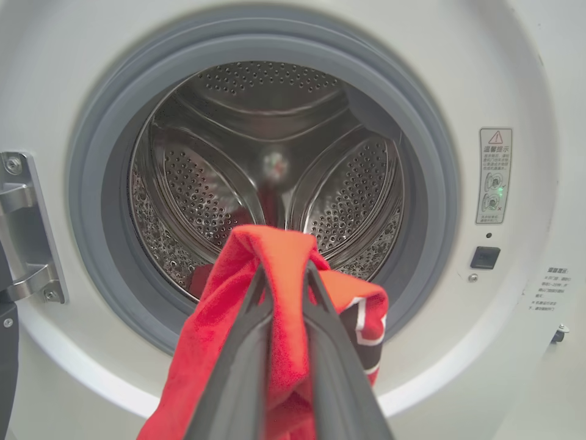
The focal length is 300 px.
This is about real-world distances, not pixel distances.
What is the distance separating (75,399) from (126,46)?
12.83 inches

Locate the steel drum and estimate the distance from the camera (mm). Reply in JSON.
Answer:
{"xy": [270, 171], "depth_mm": 534}

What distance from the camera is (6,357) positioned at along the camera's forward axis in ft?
0.671

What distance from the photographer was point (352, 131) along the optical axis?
1.659ft

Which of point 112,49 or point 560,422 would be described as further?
point 560,422

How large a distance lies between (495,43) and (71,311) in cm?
40.1

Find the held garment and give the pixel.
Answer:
(229, 315)

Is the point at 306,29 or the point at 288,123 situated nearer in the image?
the point at 306,29

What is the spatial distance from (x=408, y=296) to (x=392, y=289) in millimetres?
18

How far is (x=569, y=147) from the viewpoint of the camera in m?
0.220

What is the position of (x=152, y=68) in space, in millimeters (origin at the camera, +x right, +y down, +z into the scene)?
(-94, -102, 198)

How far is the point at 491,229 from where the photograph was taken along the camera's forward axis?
0.830ft

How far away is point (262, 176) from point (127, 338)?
34.6cm

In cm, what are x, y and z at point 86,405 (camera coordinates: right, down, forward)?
(-20.9, 18.8, 27.9)

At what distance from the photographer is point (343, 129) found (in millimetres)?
505

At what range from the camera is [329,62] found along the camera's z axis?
0.690 ft

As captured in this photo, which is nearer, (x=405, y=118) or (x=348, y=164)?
(x=405, y=118)

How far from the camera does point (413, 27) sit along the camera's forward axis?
201 mm

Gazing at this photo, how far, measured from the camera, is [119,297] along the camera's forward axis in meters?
0.253
